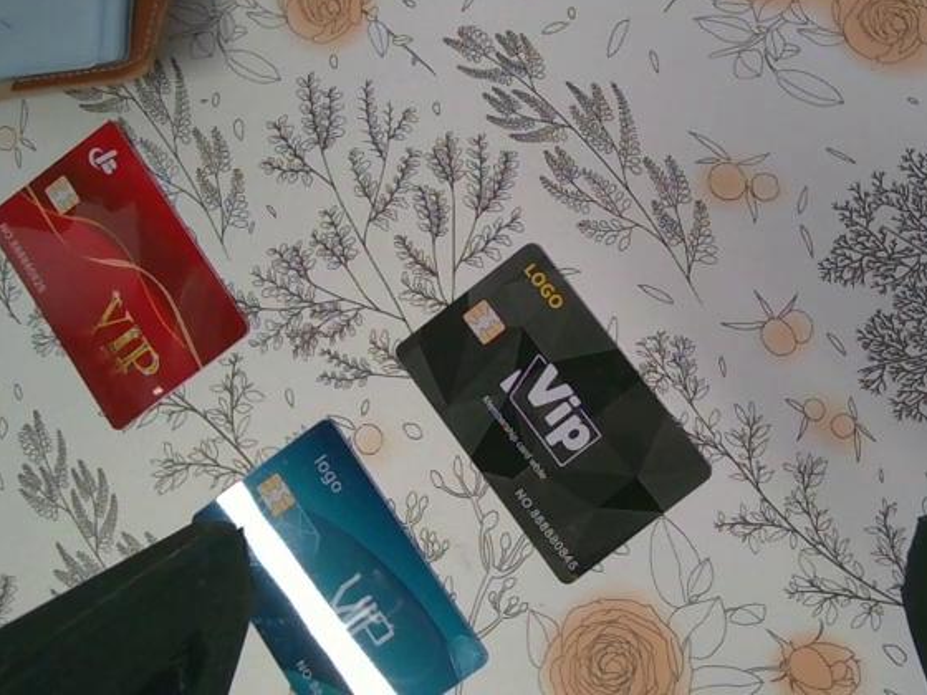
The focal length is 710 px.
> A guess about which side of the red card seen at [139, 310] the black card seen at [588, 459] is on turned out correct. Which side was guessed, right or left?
right
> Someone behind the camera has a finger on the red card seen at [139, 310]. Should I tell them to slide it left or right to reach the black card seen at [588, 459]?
right
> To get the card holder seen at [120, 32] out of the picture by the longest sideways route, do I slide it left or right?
right
